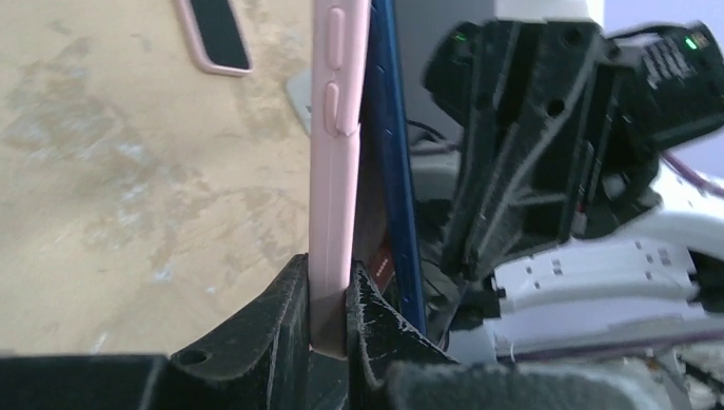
Let me know the depth of the spot at pixel (x=215, y=318). Answer in a sentence. It's about 38.1 centimeters away.
i need the depth for the spot at pixel (x=438, y=82)
Tell me briefly. Somewhere near 21.5 centimeters.
Which of the spot at pixel (x=275, y=52) and the spot at pixel (x=118, y=334) is at the front, depth-wise? Answer in a sentence. It looks like the spot at pixel (x=118, y=334) is nearer.
distance camera the spot at pixel (x=51, y=127)
Answer in a sentence. That's 31.0 centimeters.
What's the depth to the spot at pixel (x=71, y=345)? Tell me briefly. Estimated at 28.6 centimeters.
